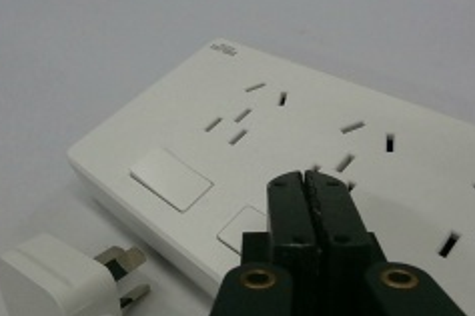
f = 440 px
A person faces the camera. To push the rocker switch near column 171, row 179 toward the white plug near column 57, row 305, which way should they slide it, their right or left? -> right
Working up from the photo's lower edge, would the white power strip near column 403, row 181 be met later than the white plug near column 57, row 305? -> yes
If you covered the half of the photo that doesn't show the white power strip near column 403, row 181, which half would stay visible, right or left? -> right
